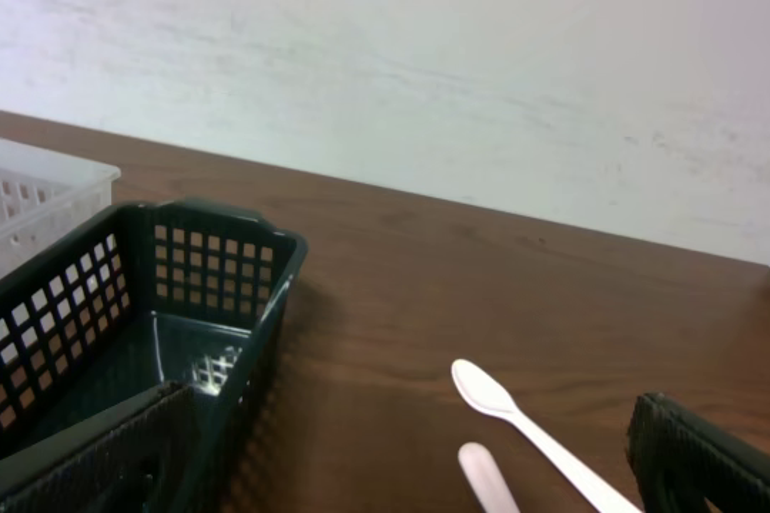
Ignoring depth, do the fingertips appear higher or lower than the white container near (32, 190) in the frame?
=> lower
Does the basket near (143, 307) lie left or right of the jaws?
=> left
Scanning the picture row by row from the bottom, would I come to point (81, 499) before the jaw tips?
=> yes
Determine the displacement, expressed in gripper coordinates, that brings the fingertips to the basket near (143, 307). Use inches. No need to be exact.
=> left 7 inches, down 4 inches and forward 8 inches
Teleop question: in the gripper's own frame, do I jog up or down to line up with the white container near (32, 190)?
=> down
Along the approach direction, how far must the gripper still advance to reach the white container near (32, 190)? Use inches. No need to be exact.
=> 9 inches
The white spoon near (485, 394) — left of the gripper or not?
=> no
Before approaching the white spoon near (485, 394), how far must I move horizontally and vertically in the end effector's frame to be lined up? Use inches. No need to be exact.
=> right 2 inches and down 6 inches
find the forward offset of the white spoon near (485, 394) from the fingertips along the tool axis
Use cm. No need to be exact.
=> 19 centimeters
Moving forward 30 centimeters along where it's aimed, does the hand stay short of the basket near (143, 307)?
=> no
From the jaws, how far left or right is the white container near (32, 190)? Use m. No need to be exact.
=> left 0.27 meters
